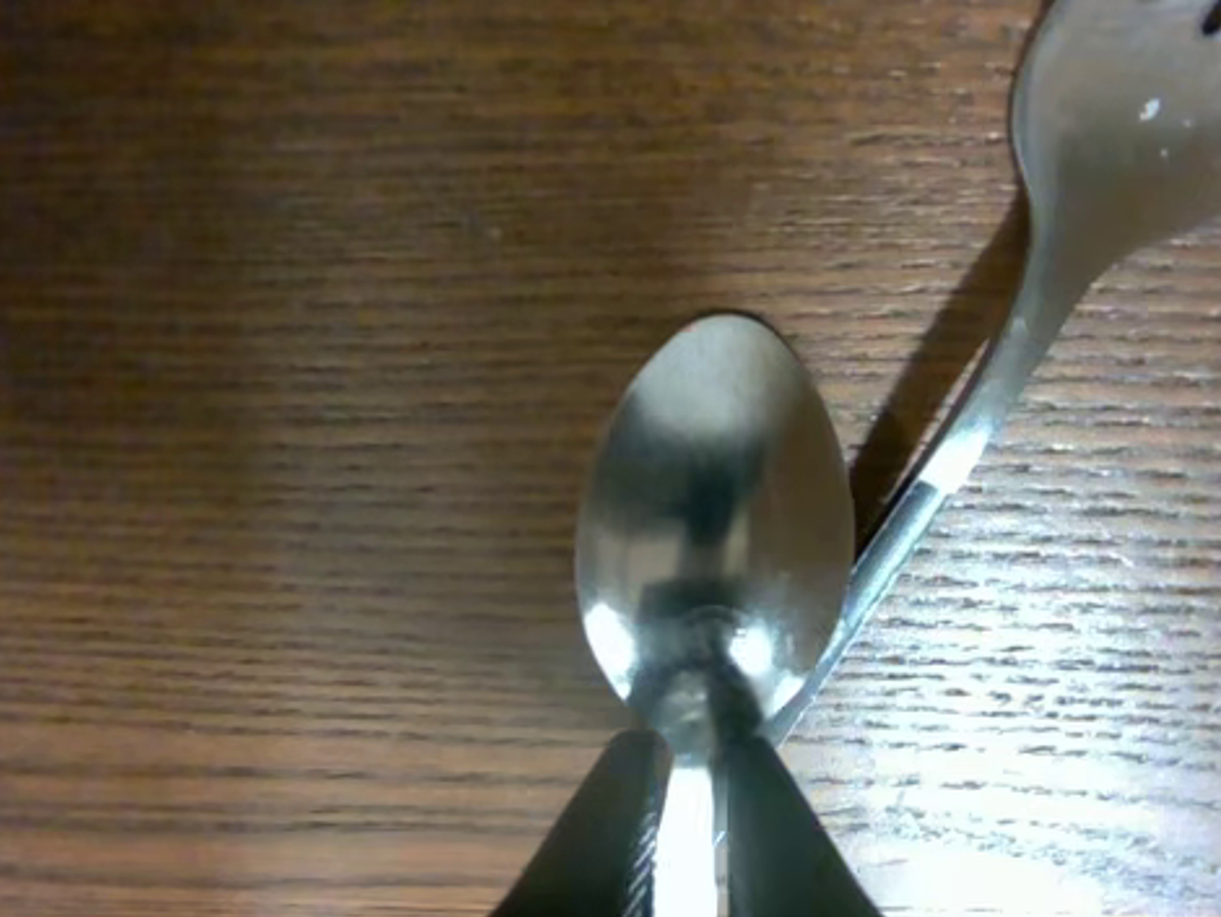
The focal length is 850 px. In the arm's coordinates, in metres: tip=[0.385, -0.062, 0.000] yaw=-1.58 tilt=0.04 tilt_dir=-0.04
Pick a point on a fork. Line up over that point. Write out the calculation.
Fork: at (1136, 131)
Spot straight below the gripper: (682, 765)
Offset right in the image ≈ 0.040 m
Offset up in the image ≈ 0.067 m
Image right, in the arm's axes = (cos(yaw), sin(yaw)) = (cos(-1.58), sin(-1.58)) = (-0.009, -1.000)
Image up, in the arm's axes = (-sin(yaw), cos(yaw)) = (1.000, -0.009)
Move = offset right × image right + offset up × image up = 0.040 × (-0.009, -1.000) + 0.067 × (1.000, -0.009) = (0.067, -0.041) m
Target = tip + move = (0.385, -0.062) + (0.067, -0.041) = (0.452, -0.103) m
Distance to move = √(0.067² + (-0.041)²) = 0.079 m
Lined up to begin with (within 0.02 m)? 0.079 ≥ 0.02, so no
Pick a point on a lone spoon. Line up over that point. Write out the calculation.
Lone spoon: at (718, 531)
Spot straight below the gripper: (682, 765)
Offset right in the image ≈ 0.003 m
Offset up in the image ≈ 0.029 m
Image right, in the arm's axes = (cos(yaw), sin(yaw)) = (cos(-1.58), sin(-1.58)) = (-0.009, -1.000)
Image up, in the arm's axes = (-sin(yaw), cos(yaw)) = (1.000, -0.009)
Move = offset right × image right + offset up × image up = 0.003 × (-0.009, -1.000) + 0.029 × (1.000, -0.009) = (0.029, -0.003) m
Target = tip + move = (0.385, -0.062) + (0.029, -0.003) = (0.414, -0.065) m
Distance to move = √(0.029² + (-0.003)²) = 0.029 m
Lined up to begin with (within 0.02 m)? 0.029 ≥ 0.02, so no
